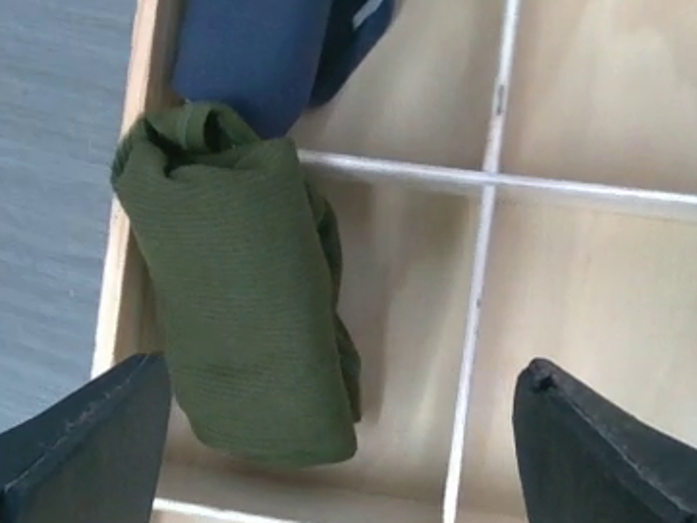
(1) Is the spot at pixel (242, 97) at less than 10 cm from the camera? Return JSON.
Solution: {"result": false}
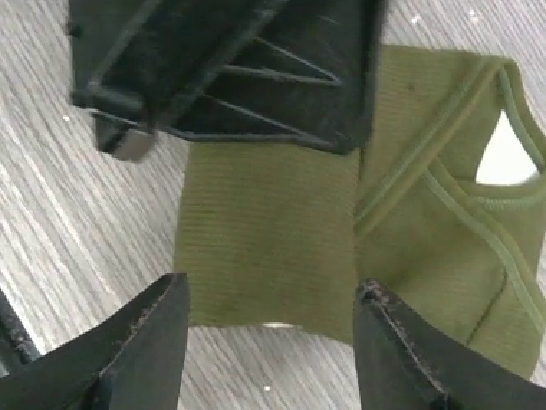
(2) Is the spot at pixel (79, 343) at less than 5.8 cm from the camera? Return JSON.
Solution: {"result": false}
